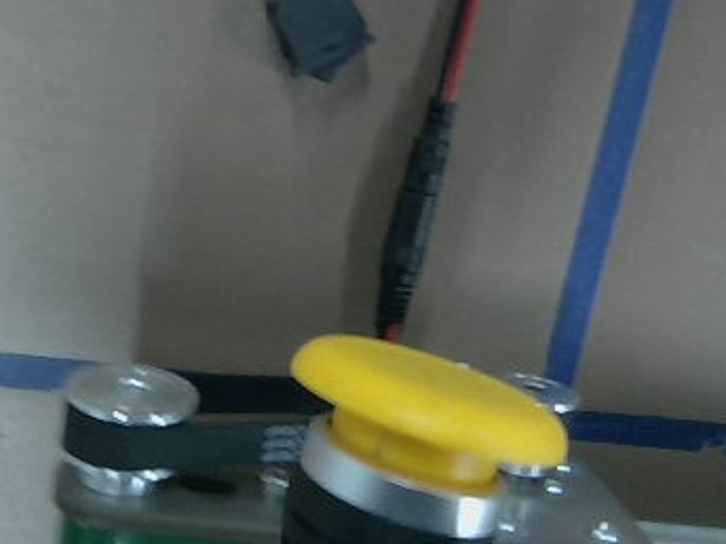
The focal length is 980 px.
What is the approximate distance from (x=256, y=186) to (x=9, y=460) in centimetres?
10.3

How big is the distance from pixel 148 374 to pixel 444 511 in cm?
9.3

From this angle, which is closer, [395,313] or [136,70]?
[136,70]

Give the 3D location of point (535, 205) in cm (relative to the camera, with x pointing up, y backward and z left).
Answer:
(1.8, -27.0, -4.6)

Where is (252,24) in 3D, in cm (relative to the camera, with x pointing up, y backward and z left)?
(6.1, -24.2, 2.7)

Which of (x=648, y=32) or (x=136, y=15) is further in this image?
(x=648, y=32)

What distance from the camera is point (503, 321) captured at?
278 millimetres

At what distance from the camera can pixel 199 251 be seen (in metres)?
0.256

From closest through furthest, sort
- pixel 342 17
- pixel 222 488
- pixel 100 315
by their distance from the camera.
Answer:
pixel 222 488
pixel 342 17
pixel 100 315

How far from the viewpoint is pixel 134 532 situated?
197 mm

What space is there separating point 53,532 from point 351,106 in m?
0.146

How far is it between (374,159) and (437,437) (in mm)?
128

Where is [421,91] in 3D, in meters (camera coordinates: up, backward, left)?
(0.046, -0.255, -0.015)

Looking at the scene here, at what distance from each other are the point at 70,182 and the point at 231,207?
1.64 inches

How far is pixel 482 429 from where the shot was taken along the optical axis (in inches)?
5.64

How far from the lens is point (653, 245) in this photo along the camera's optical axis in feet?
0.919

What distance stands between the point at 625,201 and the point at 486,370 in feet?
0.195

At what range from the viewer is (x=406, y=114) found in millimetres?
256

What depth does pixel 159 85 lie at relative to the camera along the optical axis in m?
0.242

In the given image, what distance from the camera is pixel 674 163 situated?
0.274 metres

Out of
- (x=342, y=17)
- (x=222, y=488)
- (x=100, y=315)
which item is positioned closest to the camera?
(x=222, y=488)

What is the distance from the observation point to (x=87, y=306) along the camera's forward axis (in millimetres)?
255
